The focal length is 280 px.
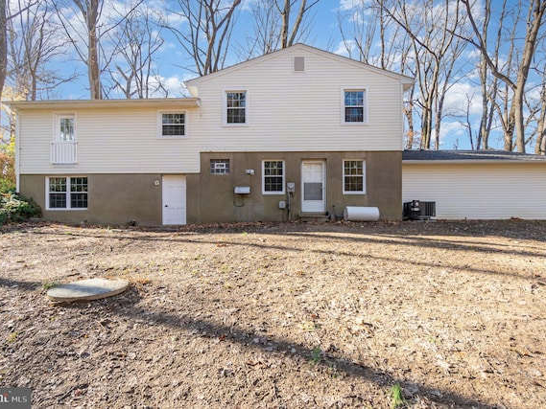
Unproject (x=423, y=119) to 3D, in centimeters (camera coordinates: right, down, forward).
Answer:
(1087, -617, 1995)

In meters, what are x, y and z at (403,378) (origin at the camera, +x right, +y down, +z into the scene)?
(1.03, 1.38, 2.18)

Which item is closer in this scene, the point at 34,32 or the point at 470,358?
the point at 470,358

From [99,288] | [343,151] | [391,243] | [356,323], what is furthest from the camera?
[343,151]

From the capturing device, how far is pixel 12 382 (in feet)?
7.11

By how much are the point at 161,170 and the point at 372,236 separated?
26.4 feet

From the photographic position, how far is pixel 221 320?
2995mm

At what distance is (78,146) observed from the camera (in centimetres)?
1064

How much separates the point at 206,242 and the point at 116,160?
6594 mm

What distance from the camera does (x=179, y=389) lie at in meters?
2.10

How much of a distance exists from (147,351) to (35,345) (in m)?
1.06

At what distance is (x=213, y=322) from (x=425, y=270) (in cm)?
361

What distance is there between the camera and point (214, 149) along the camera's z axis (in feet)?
35.1

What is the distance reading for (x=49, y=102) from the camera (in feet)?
33.8

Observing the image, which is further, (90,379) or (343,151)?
(343,151)

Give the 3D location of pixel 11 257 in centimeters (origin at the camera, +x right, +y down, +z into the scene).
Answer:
(-497, 100, 521)

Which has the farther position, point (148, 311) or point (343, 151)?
point (343, 151)

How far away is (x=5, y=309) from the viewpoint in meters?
3.10

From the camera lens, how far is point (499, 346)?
255 centimetres

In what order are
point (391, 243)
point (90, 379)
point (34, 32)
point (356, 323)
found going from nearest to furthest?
point (90, 379)
point (356, 323)
point (391, 243)
point (34, 32)

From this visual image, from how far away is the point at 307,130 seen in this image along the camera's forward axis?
420 inches

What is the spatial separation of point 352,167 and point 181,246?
7307 millimetres

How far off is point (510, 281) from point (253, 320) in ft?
12.9
